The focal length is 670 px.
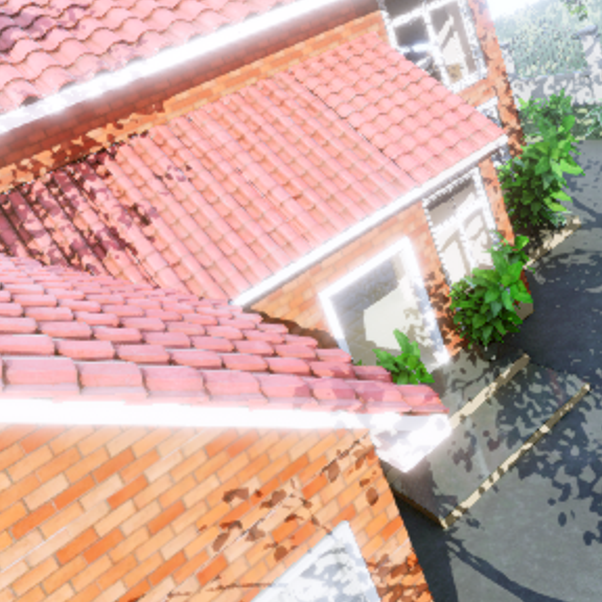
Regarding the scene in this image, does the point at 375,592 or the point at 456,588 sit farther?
the point at 456,588

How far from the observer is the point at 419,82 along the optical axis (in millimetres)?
10966

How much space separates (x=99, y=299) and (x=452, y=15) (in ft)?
35.4

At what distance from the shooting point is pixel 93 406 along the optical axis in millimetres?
3669

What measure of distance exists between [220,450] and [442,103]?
8049mm

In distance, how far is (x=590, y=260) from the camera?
12.8 meters

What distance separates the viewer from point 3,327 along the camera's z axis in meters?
4.51

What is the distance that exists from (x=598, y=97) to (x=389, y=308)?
12.0 metres

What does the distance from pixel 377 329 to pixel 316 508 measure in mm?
7844

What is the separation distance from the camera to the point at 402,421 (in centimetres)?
489

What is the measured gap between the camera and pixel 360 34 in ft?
37.6

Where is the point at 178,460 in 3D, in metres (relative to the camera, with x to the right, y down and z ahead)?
(-0.76, 0.95, 4.35)

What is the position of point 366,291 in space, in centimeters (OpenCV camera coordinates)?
(137, -30, 1419)

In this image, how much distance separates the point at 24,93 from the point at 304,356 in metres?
5.29

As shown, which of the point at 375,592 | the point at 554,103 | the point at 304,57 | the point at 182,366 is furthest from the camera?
the point at 554,103

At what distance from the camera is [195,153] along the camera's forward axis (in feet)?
31.9

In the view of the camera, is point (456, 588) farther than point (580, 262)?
No

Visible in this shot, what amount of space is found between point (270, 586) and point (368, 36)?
31.2 feet

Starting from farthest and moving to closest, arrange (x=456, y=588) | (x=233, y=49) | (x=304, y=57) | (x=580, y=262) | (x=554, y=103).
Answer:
(x=554, y=103)
(x=580, y=262)
(x=304, y=57)
(x=233, y=49)
(x=456, y=588)

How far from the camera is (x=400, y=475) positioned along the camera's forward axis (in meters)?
9.51

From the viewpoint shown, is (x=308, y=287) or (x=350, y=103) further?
(x=350, y=103)

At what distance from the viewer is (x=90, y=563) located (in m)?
4.17

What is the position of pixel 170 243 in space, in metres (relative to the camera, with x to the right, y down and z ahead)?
(-1.71, -0.80, 8.71)
